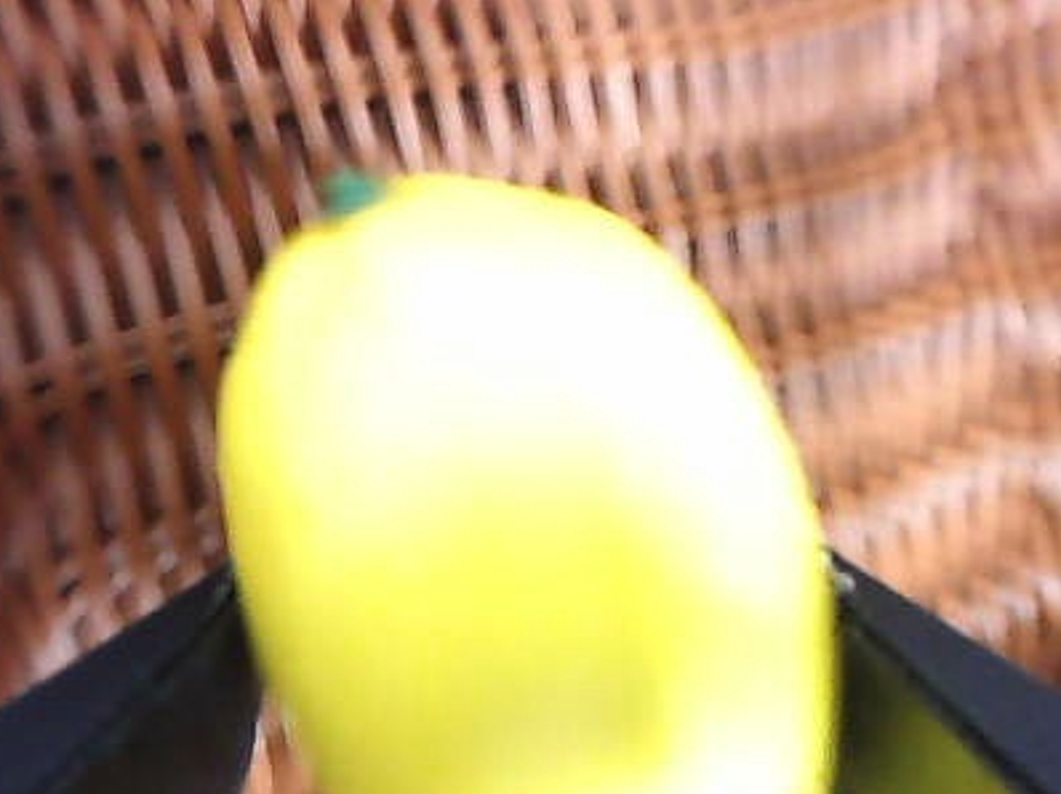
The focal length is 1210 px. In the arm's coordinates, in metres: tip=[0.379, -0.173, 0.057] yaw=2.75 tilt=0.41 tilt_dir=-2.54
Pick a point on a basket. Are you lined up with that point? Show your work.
Basket: pixel (998, 99)
Where the gripper would land: (544, 630)
Offset right in the image ≈ 0.069 m
Offset up in the image ≈ 0.061 m
Image right, in the arm's axes = (cos(yaw), sin(yaw)) = (cos(2.75), sin(2.75)) = (-0.924, 0.382)
Image up, in the arm's axes = (-sin(yaw), cos(yaw)) = (-0.382, -0.924)
Move = offset right × image right + offset up × image up = 0.069 × (-0.924, 0.382) + 0.061 × (-0.382, -0.924) = (-0.087, -0.030) m
Target = tip + move = (0.379, -0.173) + (-0.087, -0.030) = (0.292, -0.203) m
Distance to move = √((-0.087)² + (-0.030)²) = 0.092 m
Lined up (within 0.02 m)? 0.092 ≥ 0.02, so no
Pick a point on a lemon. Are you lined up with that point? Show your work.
Lemon: pixel (529, 555)
Where the gripper would land: (544, 630)
Offset right in the image ≈ -0.008 m
Offset up in the image ≈ 0.014 m
Image right, in the arm's axes = (cos(yaw), sin(yaw)) = (cos(2.75), sin(2.75)) = (-0.924, 0.382)
Image up, in the arm's axes = (-sin(yaw), cos(yaw)) = (-0.382, -0.924)
Move = offset right × image right + offset up × image up = -0.008 × (-0.924, 0.382) + 0.014 × (-0.382, -0.924) = (0.002, -0.016) m
Target = tip + move = (0.379, -0.173) + (0.002, -0.016) = (0.381, -0.189) m
Distance to move = √(0.002² + (-0.016)²) = 0.016 m
Lined up (within 0.02 m)? 0.016 < 0.02, so yes
